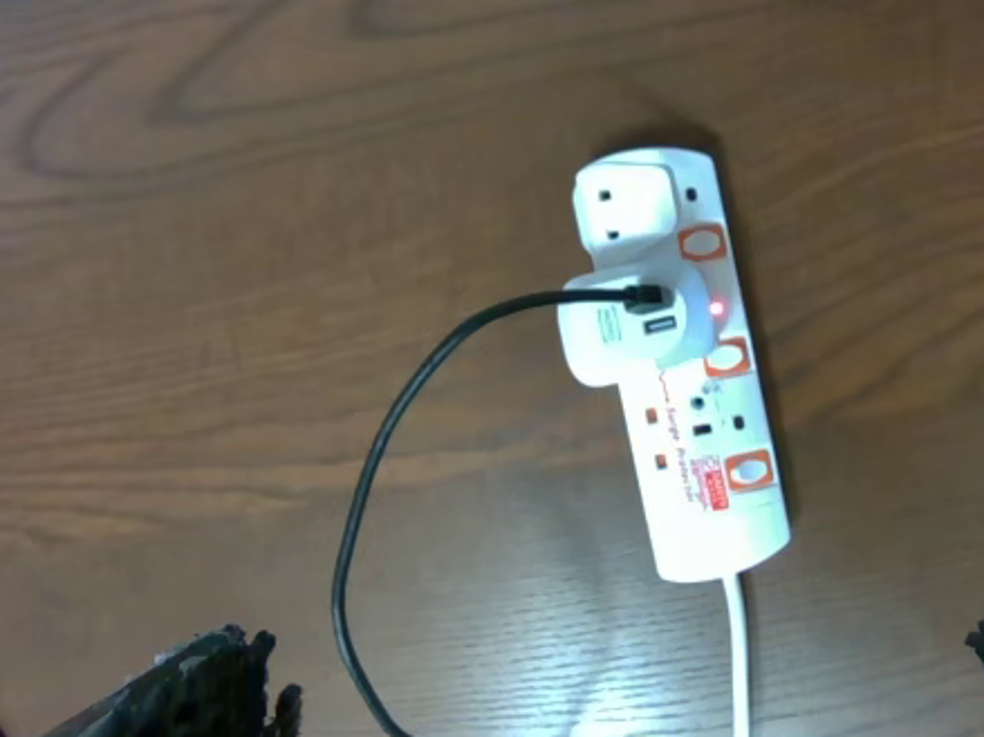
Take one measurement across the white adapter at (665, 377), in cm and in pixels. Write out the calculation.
True size ≈ 21.1 cm
Edge pixels: (617, 153), (709, 578)
Size in pixels = √((709 − 617)² + (578 − 153)²) = 435 px
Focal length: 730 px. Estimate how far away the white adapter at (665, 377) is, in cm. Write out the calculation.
Distance from the camera = focal length × true size ÷ size in pixels = 730 × 21.1 ÷ 435 = 35.4 cm
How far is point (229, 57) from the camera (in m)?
0.42
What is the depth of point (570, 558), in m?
0.40
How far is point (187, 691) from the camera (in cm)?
8.1
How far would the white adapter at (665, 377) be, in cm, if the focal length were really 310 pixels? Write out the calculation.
Distance from the camera = focal length × true size ÷ size in pixels = 310 × 21.1 ÷ 435 = 15.0 cm
